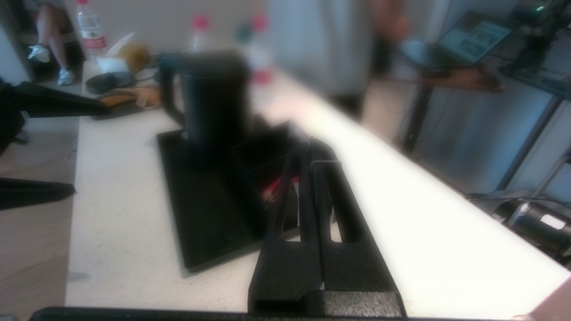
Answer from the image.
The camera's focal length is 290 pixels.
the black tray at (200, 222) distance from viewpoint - 17.8 in.
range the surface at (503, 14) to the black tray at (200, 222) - 63.7 in.
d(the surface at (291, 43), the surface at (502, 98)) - 43.2 in.
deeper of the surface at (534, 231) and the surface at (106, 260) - The surface at (534, 231).
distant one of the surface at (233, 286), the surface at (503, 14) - The surface at (503, 14).
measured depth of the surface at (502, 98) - 54.1 in.
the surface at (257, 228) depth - 17.4 in.
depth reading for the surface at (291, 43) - 37.5 in.
